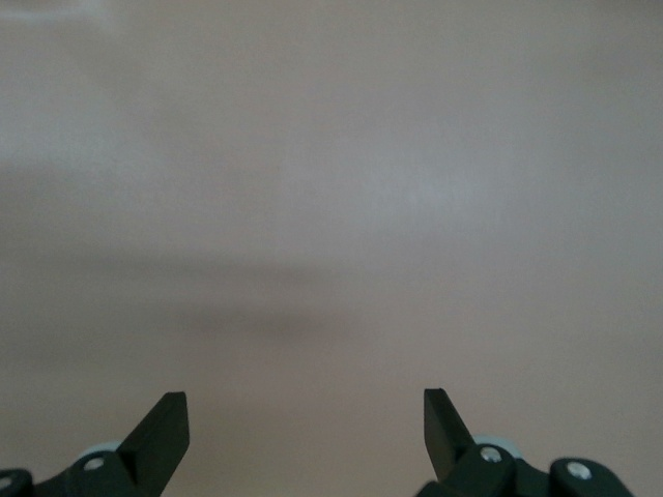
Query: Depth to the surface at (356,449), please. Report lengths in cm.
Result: About 63.0 centimeters from the camera.
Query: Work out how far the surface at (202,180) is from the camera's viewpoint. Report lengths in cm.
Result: I'd estimate 60.8 centimeters.
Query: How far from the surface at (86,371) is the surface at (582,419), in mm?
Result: Just about 784 millimeters.
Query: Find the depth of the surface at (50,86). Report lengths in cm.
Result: Somewhere near 60.5 centimeters.
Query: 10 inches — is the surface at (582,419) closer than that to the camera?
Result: no
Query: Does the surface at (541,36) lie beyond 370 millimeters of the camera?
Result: yes
